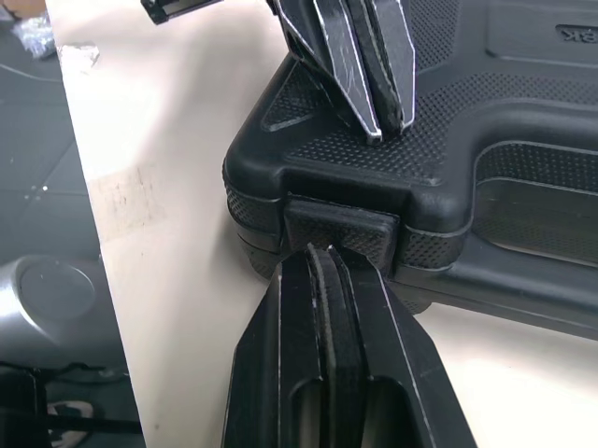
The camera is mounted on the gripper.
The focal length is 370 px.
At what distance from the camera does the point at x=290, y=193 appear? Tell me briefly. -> The point at x=290, y=193 is at a depth of 3.7 in.
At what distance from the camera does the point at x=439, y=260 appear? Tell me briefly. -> The point at x=439, y=260 is at a depth of 3.6 in.
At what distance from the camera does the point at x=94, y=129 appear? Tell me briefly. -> The point at x=94, y=129 is at a depth of 7.9 in.
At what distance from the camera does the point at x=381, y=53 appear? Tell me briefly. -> The point at x=381, y=53 is at a depth of 3.6 in.
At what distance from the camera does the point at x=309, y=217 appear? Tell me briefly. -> The point at x=309, y=217 is at a depth of 3.6 in.
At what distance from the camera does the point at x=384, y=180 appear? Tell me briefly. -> The point at x=384, y=180 is at a depth of 3.4 in.
